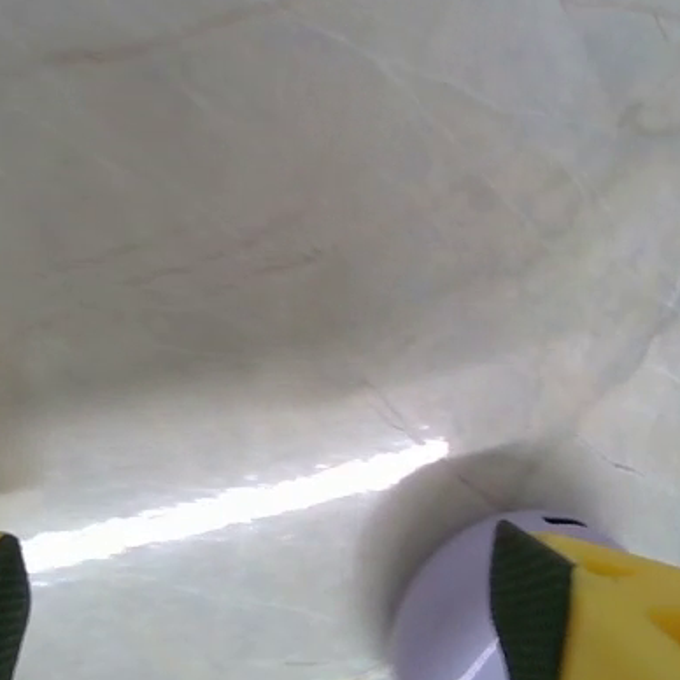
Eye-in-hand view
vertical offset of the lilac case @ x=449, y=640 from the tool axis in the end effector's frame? 0.026 metres down
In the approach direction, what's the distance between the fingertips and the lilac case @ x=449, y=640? 0.009 metres
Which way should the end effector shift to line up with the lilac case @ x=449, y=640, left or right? right
